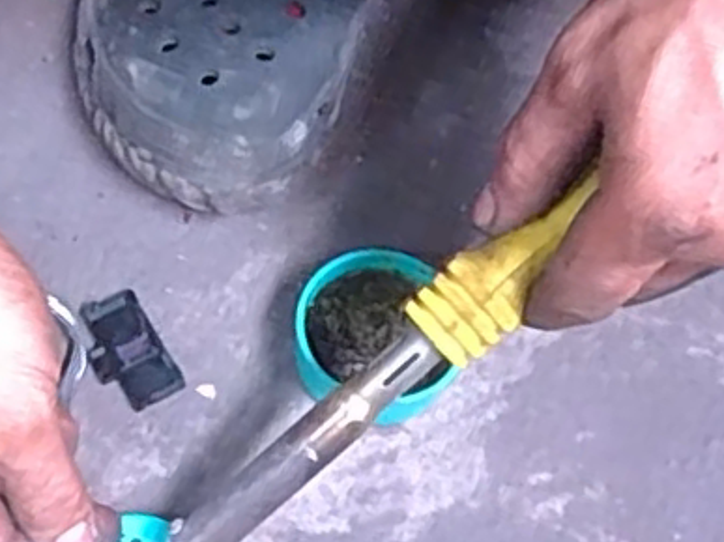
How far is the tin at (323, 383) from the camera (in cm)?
39.1
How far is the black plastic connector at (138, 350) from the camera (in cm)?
40.6
